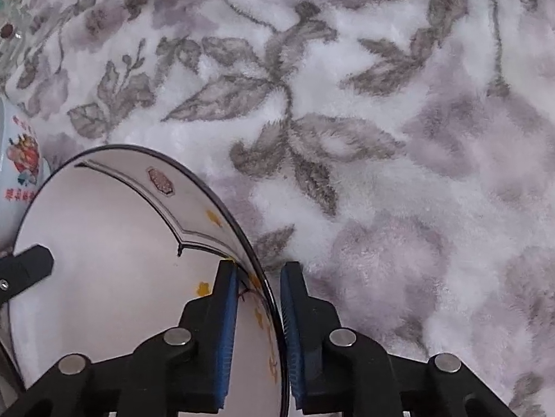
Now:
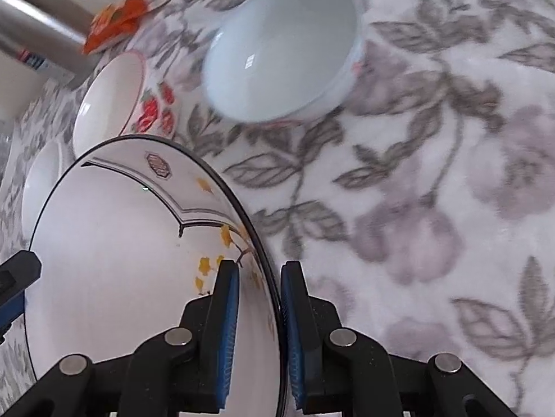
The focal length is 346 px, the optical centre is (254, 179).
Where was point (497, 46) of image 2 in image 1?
[163, 105]
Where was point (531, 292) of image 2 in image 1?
hidden
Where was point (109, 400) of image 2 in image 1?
on the gripper
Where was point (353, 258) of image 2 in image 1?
hidden
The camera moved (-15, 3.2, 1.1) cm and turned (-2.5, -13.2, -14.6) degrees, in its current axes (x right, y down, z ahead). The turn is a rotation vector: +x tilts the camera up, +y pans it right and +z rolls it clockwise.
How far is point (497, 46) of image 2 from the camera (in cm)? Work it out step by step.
In image 1: (163, 105)
Lens distortion: too large to triangulate
Depth by eye: about 16.7 cm
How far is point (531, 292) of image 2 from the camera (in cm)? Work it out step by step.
In image 1: hidden, so can't triangulate
Depth by eye: about 12.6 cm
